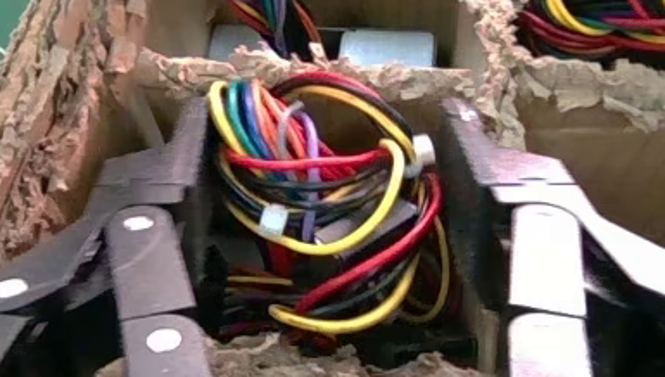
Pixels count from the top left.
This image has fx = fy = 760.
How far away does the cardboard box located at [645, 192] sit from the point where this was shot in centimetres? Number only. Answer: 20.5
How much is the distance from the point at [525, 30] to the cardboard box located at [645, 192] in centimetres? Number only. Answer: 5.3
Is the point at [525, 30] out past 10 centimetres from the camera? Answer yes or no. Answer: yes
